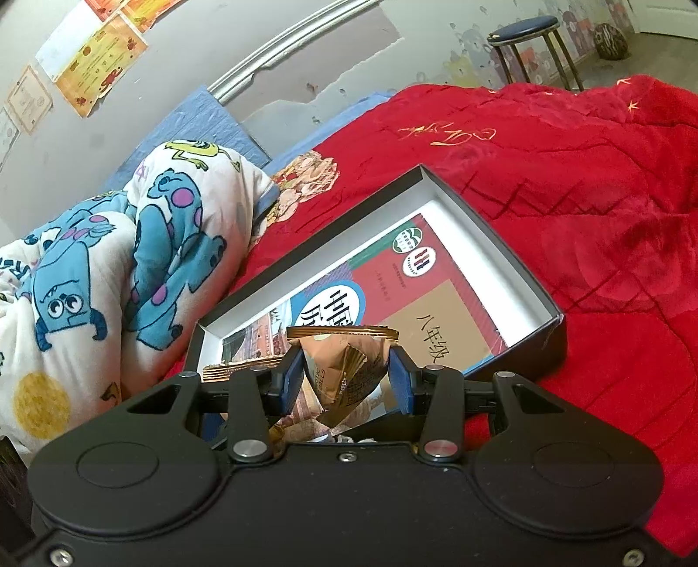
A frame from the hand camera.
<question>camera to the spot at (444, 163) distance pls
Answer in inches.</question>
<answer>The z-distance from the camera to the spot at (444, 163) is 12.8 inches.</answer>
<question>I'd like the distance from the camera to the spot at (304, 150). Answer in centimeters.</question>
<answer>The depth of the spot at (304, 150) is 83.3 centimeters.</answer>
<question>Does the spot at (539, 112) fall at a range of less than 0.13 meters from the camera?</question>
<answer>No.</answer>
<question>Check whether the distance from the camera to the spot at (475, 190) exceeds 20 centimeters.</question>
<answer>Yes.</answer>
